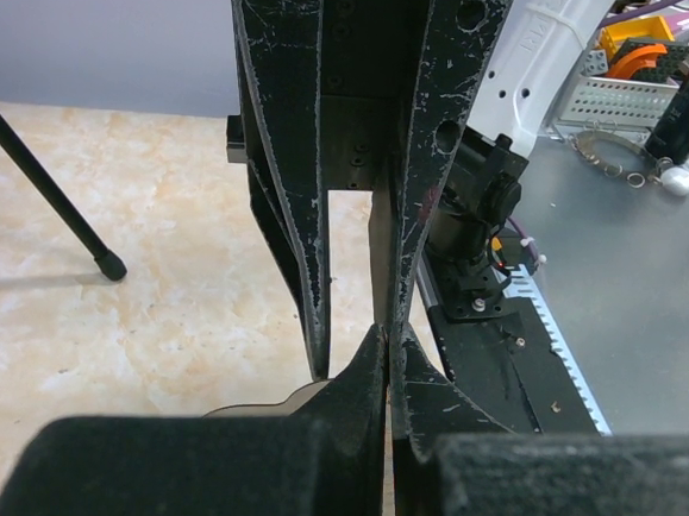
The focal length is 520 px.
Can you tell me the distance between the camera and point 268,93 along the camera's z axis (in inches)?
5.38

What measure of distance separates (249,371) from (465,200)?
0.789ft

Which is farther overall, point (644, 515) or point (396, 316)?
point (396, 316)

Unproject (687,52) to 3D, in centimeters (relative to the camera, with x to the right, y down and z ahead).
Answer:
(56.8, -34.1, 80.3)

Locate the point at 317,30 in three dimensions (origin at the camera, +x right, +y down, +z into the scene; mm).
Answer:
(-6, -56, 129)

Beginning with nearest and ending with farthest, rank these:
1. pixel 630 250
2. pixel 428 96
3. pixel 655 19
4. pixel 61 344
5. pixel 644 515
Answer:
pixel 644 515, pixel 428 96, pixel 61 344, pixel 630 250, pixel 655 19

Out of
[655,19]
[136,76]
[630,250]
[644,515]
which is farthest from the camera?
[655,19]

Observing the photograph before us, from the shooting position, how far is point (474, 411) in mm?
83

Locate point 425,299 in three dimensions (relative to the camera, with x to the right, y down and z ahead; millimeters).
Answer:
(82, 41, 509)

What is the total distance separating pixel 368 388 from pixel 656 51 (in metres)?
0.933

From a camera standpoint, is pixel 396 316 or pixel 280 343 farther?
pixel 280 343

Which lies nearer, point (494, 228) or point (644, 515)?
point (644, 515)

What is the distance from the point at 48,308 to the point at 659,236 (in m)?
0.691

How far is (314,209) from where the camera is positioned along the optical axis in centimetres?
14.8

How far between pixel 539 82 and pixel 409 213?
329mm

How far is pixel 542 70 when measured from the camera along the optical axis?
0.412 m

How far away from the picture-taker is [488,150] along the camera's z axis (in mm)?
439

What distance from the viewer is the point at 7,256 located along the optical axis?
18.72 inches

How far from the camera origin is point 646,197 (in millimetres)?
700

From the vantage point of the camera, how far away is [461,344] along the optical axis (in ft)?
1.542

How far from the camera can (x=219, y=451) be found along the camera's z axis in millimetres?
34

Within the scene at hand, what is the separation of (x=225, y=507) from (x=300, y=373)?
0.406m

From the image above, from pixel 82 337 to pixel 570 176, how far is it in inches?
24.81
